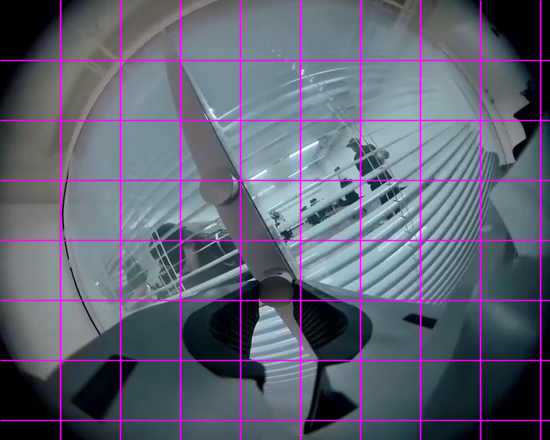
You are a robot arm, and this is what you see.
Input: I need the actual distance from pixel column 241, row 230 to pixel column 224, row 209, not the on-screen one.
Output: 1.0 inches
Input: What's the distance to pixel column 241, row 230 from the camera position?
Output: 4.5 inches
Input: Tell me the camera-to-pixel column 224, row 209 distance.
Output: 4.4 inches
